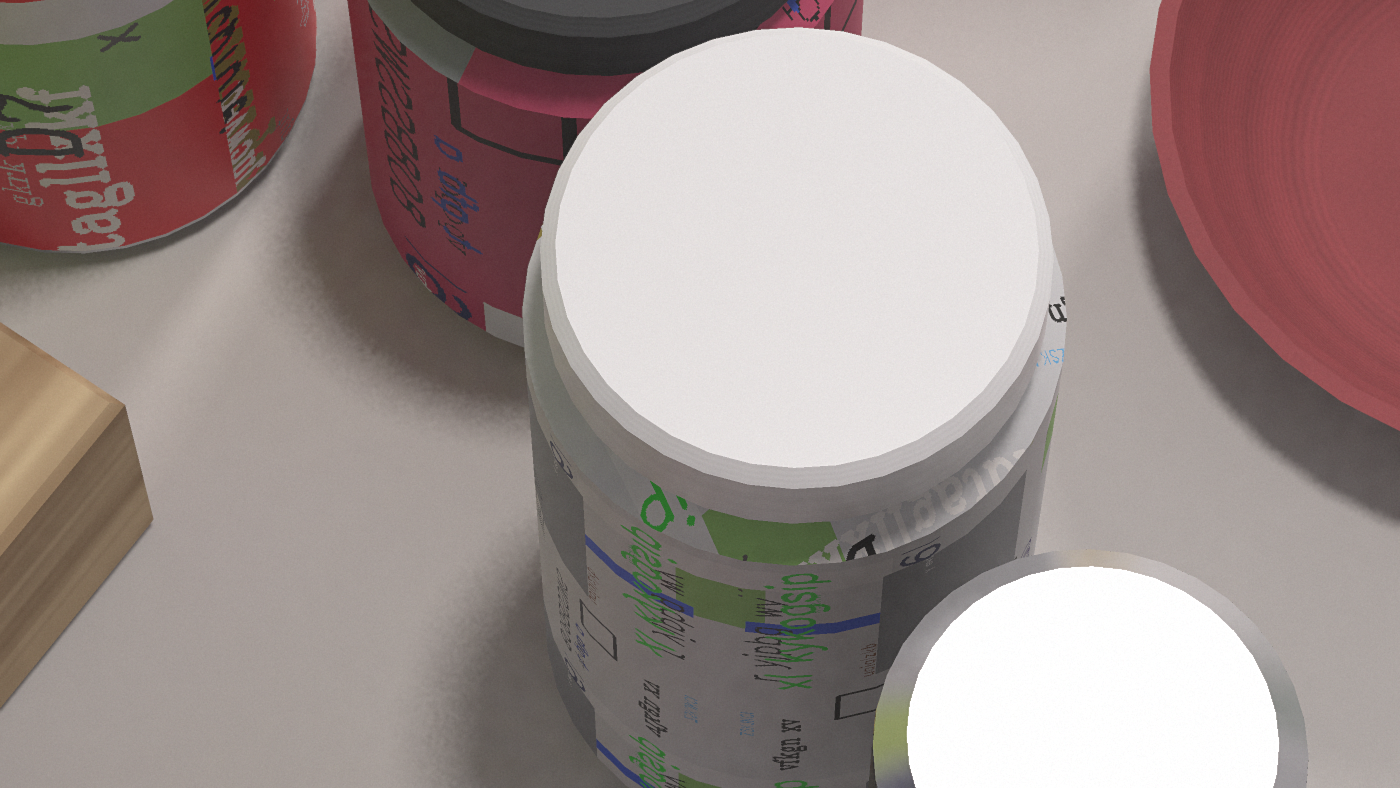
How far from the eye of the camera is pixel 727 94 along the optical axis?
0.659 m

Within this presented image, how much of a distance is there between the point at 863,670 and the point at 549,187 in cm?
8.9

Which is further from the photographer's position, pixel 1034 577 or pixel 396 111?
pixel 396 111

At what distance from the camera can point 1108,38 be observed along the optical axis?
81.2 cm

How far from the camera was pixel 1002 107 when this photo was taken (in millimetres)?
806

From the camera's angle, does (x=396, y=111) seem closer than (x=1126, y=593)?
No

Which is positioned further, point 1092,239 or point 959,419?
point 1092,239

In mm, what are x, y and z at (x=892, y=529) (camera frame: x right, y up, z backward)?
(25, -17, -654)

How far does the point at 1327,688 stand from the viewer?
76.6cm

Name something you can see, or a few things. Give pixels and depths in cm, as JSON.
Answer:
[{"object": "jar", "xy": [779, 397], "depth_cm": 64.2}]

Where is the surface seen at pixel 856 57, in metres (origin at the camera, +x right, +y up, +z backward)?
(0.020, 0.043, -0.662)

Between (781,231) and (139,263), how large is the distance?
0.174m

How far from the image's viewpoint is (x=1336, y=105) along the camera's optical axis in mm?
802

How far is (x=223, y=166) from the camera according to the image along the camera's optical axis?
0.784 metres

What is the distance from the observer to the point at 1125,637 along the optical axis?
2.050 ft

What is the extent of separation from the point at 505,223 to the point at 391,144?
0.022 meters

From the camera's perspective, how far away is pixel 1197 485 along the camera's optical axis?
2.557 ft

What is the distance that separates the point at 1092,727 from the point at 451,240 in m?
0.176
